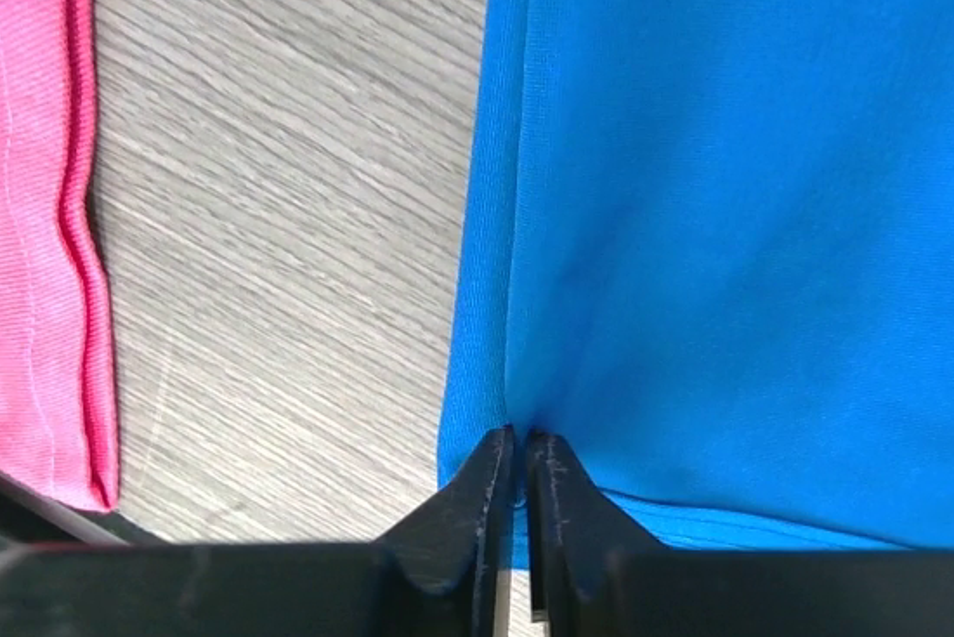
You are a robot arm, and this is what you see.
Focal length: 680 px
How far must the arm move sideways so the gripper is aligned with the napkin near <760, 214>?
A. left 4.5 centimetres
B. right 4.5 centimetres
B.
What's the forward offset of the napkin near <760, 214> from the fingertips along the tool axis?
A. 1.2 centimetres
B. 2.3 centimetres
B.
